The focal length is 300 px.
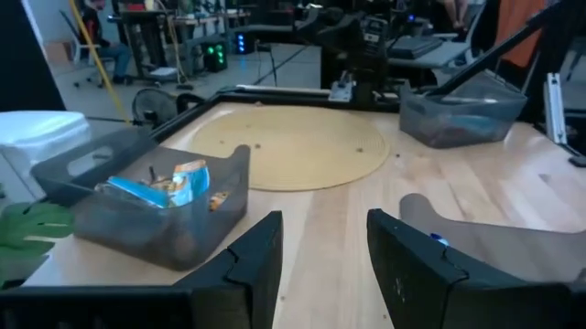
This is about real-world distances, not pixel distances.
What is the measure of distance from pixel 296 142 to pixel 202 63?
4818 millimetres

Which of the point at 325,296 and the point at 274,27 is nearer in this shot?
the point at 325,296

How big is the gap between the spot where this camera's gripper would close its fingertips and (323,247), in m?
0.216

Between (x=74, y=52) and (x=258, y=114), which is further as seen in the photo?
(x=74, y=52)

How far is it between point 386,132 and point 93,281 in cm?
51.7

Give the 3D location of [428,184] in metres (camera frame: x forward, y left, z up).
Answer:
(0.423, -0.191, -0.024)

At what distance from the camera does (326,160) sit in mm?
481

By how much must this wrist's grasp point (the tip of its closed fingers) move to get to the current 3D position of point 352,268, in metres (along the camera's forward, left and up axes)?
(0.180, -0.046, -0.080)

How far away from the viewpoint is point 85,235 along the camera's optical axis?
1.046ft

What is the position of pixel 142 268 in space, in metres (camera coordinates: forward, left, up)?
(0.291, 0.151, -0.100)

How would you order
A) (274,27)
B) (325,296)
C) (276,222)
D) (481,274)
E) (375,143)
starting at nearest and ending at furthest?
(481,274)
(276,222)
(325,296)
(375,143)
(274,27)

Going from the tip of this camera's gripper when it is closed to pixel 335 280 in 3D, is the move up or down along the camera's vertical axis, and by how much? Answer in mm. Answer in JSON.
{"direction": "down", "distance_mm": 87}

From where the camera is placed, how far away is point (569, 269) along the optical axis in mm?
288

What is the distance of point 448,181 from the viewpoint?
0.428 meters

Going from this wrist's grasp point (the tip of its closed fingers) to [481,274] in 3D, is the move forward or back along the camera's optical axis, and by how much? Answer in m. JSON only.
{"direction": "back", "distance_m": 0.049}

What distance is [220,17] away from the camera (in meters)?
4.910

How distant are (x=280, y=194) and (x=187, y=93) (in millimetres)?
431

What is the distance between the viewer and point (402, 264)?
0.254ft

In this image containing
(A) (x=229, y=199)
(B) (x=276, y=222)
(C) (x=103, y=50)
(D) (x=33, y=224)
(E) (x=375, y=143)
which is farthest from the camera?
(C) (x=103, y=50)

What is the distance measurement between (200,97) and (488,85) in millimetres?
623

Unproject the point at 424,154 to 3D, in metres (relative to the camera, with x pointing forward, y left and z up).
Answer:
(0.501, -0.219, 0.022)

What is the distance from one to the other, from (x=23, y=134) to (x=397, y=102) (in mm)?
1420

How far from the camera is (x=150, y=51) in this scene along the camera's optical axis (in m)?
4.070

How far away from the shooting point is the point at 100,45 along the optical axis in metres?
3.945

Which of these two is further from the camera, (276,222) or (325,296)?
(325,296)

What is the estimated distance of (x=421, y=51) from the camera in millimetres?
978

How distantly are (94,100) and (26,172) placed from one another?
283.5 centimetres
